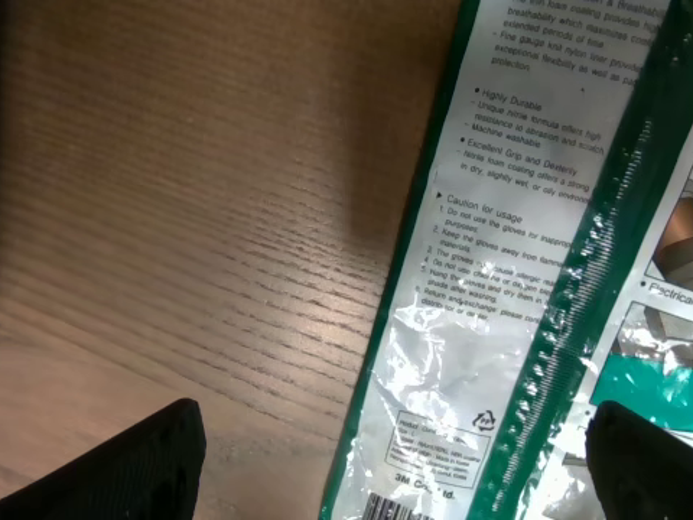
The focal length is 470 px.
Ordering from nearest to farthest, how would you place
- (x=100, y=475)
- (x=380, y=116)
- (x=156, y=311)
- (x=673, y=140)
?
(x=100, y=475)
(x=673, y=140)
(x=380, y=116)
(x=156, y=311)

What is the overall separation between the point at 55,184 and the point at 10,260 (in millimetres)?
38

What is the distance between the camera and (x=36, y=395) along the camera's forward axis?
0.682 feet

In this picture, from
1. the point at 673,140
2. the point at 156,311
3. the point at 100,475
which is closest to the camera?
the point at 100,475

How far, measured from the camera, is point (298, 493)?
0.19 m

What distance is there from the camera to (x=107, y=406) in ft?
0.67

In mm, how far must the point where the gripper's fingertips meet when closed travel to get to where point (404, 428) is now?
79

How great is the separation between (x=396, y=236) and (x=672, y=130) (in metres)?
0.09

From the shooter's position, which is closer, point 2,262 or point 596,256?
point 596,256

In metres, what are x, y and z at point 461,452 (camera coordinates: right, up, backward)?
(0.041, -0.069, -0.165)

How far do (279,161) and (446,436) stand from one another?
11.4 cm

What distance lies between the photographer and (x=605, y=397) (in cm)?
14.9

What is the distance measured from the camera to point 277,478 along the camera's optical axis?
19.5 centimetres

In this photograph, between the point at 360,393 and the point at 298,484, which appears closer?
the point at 360,393

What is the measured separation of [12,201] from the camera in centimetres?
18.8

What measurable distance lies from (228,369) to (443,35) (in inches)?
5.65

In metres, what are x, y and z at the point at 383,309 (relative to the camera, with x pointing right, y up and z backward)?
(0.013, -0.017, -0.162)

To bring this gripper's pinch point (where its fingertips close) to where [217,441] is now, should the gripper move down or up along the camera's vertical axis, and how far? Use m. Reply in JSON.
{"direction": "down", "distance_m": 0.040}

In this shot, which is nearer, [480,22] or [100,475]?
[100,475]

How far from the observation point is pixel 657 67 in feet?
0.40

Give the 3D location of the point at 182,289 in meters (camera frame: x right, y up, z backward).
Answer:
(-0.061, -0.011, -0.184)

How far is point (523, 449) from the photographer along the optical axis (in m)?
0.16

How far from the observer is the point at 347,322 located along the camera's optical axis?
0.17 metres

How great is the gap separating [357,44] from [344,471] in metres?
0.15

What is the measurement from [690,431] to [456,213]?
107 millimetres

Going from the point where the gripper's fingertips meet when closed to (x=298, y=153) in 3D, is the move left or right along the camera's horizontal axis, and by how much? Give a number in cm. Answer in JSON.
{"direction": "left", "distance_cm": 2.5}

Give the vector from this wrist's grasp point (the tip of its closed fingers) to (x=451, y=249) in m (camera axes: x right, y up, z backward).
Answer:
(0.026, 0.037, -0.056)
